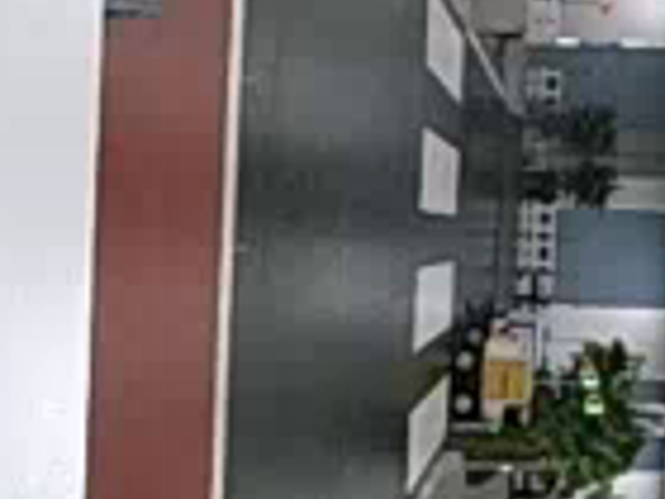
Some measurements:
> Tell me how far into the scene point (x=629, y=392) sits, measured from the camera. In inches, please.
354.2
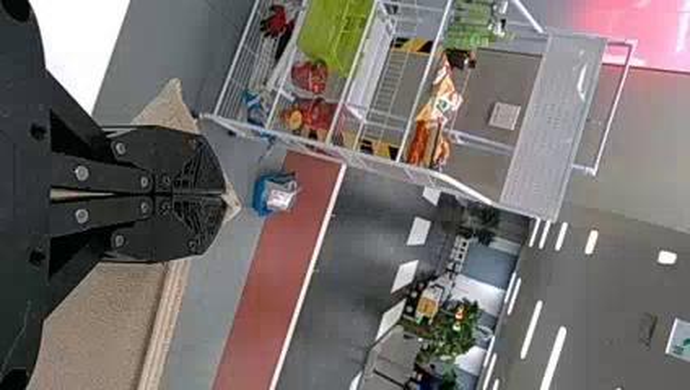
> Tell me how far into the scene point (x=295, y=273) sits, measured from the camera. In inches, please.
110.7
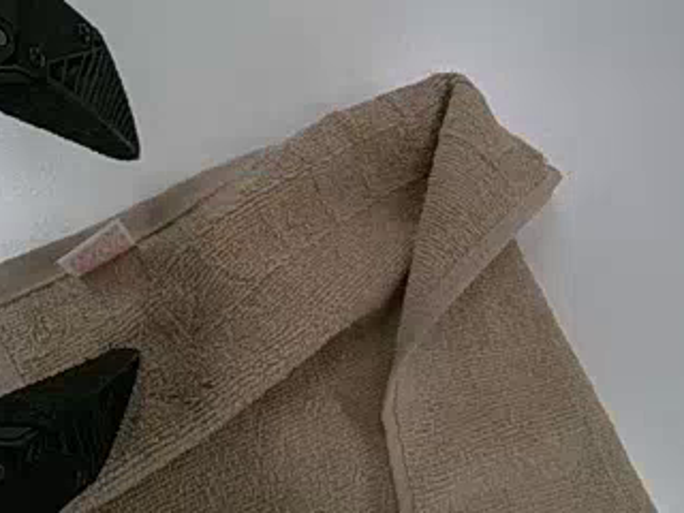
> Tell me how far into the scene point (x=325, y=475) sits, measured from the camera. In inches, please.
7.4
